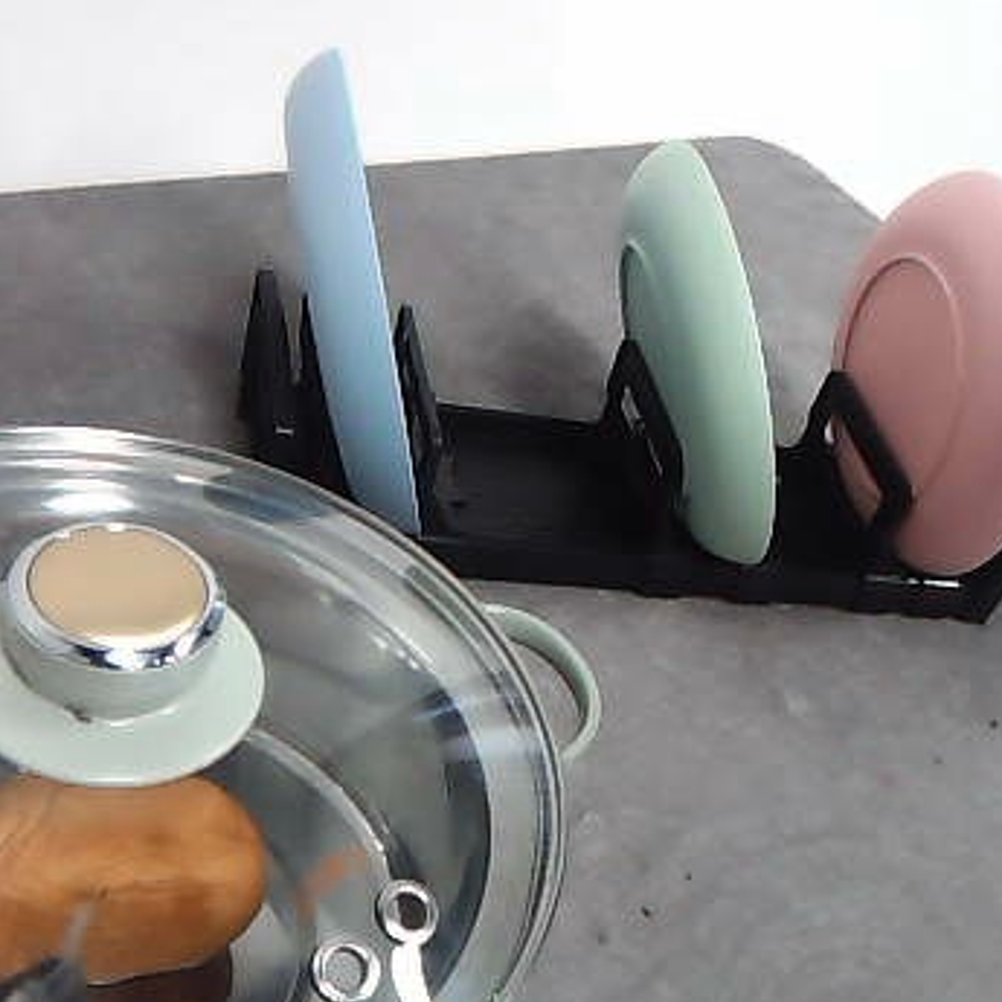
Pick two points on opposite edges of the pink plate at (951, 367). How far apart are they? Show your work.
Real span ≈ 19.7 cm
Edge pixels: (918, 573), (976, 171)
Apparent span = √((976 - 918)² + (573 - 171)²) = 406 px
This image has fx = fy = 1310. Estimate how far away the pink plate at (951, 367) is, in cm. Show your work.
Distance from the camera = focal length · real span / apparent span = 1310 · 19.7 / 406 = 63.6 cm
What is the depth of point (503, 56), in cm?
91.2
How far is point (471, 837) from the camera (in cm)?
38.3
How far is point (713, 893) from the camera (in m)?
0.547
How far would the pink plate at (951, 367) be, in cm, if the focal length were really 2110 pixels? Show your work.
Distance from the camera = focal length · real span / apparent span = 2110 · 19.7 / 406 = 102.4 cm
